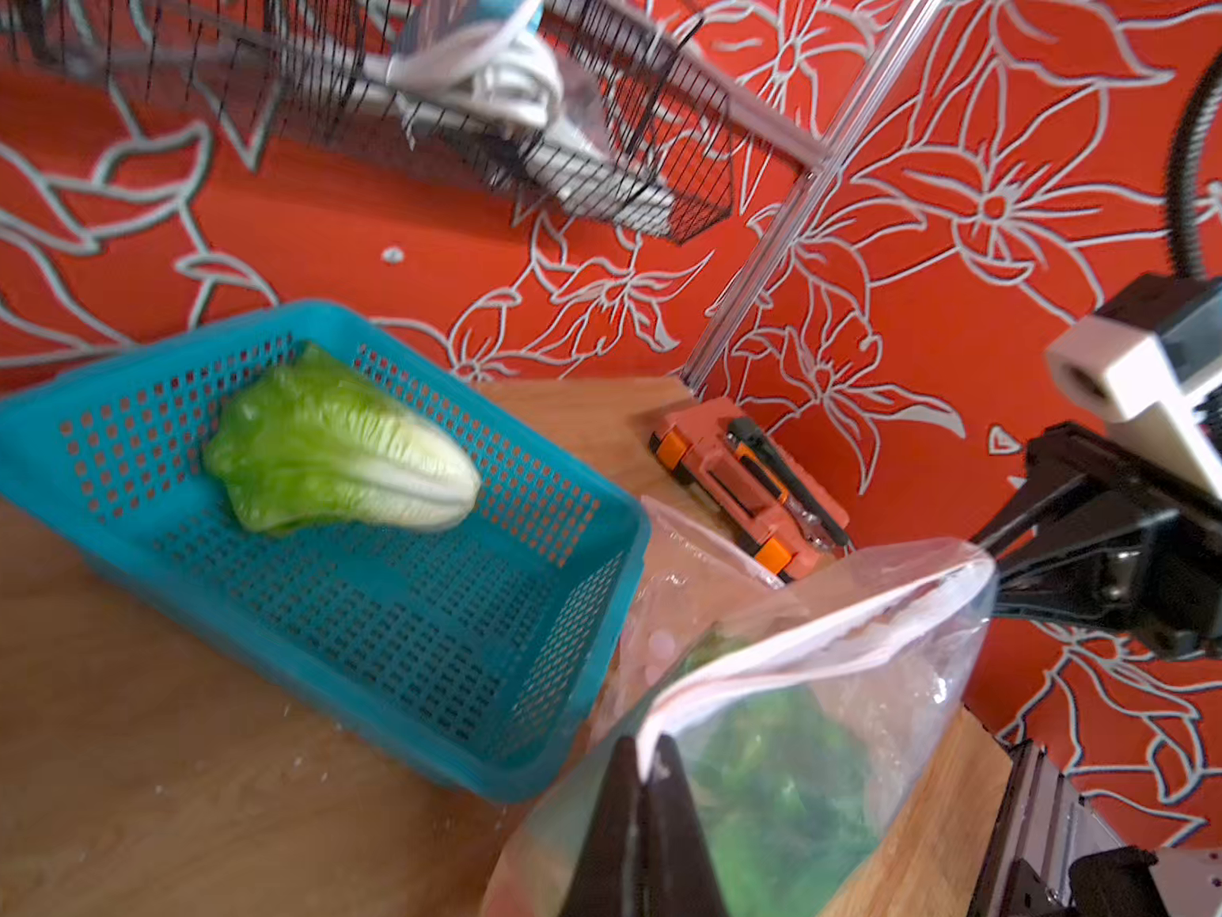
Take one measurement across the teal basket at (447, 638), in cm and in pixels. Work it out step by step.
Real size ≈ 35.3 cm
Edge pixels: (101, 362), (601, 682)
Size in the image = sqrt((601 - 101)^2 + (682 - 362)^2) = 594 px
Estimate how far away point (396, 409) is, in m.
0.431
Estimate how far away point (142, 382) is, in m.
0.335
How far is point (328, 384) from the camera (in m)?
0.408
